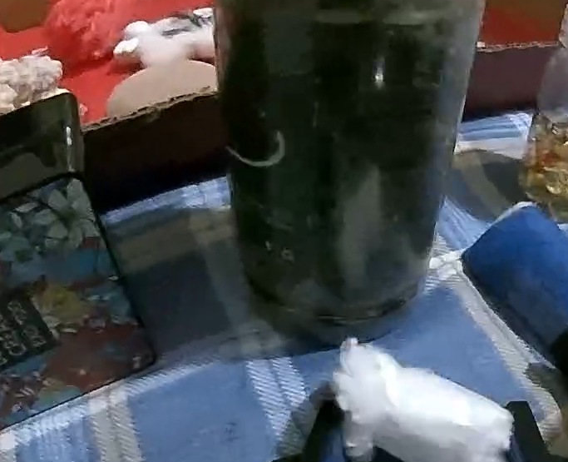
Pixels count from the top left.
Question: Need to know the nearer one: the point at column 173, row 320 or the point at column 246, row 444.
A: the point at column 246, row 444 B: the point at column 173, row 320
Answer: A

Question: How far is the point at column 245, row 378 from where the picture was taken?
A: 27.6 cm B: 6.3 cm C: 13.2 cm D: 57.5 cm
Answer: C

Question: From this vantage point, how far off is the point at column 509, row 275?
A: 4.8 cm B: 14.3 cm C: 8.3 cm
Answer: B

Question: What is the distance between the point at column 82, row 270 and the point at column 173, row 320, measured point to point?
A: 8.6 cm B: 4.5 cm C: 1.2 cm D: 2.3 cm
Answer: B

Question: Which would the camera see as farther away: the point at column 82, row 270 or the point at column 138, row 138?
A: the point at column 138, row 138 B: the point at column 82, row 270
Answer: A

Question: How far is the point at column 402, row 51 from me, looking through this camera?
A: 15.0 cm B: 8.5 cm
Answer: B

